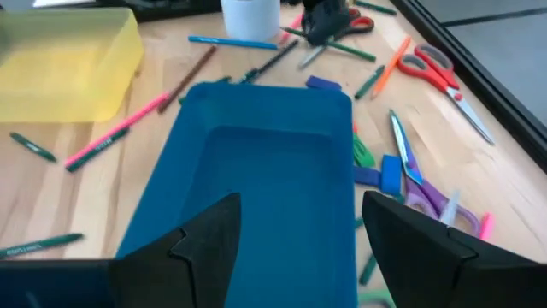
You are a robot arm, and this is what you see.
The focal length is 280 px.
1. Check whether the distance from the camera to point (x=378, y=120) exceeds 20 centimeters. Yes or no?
Yes
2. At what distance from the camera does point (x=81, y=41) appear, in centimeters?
About 47.3 centimeters from the camera.
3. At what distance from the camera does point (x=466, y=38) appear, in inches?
Somewhere near 73.7 inches.
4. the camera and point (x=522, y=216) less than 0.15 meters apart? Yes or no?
No
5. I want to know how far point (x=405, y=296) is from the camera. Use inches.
It's about 3.1 inches away.
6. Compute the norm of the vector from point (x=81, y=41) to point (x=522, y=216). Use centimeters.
My estimate is 67.3 centimeters.
